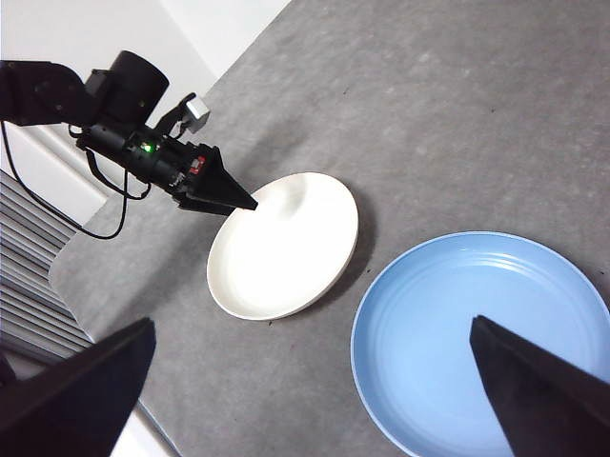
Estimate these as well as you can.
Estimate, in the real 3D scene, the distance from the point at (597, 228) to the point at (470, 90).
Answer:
23.8 centimetres
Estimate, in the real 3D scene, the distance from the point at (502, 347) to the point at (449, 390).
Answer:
27.0 centimetres
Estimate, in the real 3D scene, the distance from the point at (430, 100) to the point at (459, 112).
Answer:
5.0 centimetres
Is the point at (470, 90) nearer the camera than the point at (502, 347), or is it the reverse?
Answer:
the point at (502, 347)
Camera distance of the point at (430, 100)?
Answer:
55.2 centimetres
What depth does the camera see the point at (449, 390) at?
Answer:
34.4 centimetres
